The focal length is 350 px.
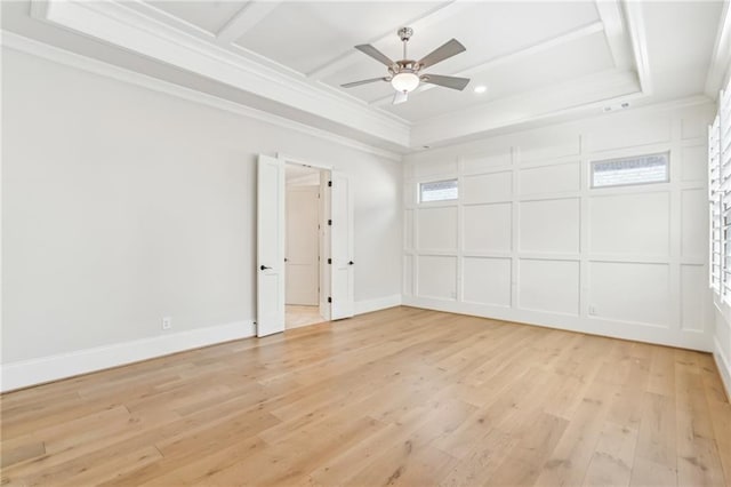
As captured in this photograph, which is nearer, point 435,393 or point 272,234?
point 435,393

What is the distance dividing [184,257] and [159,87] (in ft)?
6.13

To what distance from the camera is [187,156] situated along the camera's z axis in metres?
4.00

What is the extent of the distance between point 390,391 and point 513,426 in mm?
989

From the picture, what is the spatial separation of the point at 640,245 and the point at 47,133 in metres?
6.57

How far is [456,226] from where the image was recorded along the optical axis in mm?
6168

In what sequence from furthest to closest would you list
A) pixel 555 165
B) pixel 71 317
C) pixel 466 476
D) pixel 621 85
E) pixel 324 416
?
pixel 555 165 > pixel 621 85 > pixel 71 317 > pixel 324 416 > pixel 466 476

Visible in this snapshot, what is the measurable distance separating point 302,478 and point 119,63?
3944 mm

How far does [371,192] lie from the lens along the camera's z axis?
20.8 feet

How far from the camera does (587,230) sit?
4.80 meters

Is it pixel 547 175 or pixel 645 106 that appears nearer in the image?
pixel 645 106

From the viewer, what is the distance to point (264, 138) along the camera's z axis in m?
4.73

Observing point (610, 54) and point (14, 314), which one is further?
point (610, 54)

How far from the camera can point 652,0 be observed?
8.30 feet

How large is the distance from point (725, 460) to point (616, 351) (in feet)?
7.08

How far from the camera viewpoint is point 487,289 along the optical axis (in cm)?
578

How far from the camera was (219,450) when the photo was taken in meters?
2.10

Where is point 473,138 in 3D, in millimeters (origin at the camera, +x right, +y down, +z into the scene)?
(1783, -1726, 5723)

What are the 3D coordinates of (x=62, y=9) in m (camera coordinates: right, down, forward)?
(-2.43, -1.88, 2.78)

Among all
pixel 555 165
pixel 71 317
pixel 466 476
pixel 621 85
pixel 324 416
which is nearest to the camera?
pixel 466 476

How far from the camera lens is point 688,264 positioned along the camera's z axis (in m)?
4.12

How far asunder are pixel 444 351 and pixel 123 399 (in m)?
3.13

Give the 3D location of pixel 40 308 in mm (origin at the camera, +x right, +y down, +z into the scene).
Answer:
(-2880, 572, 3070)
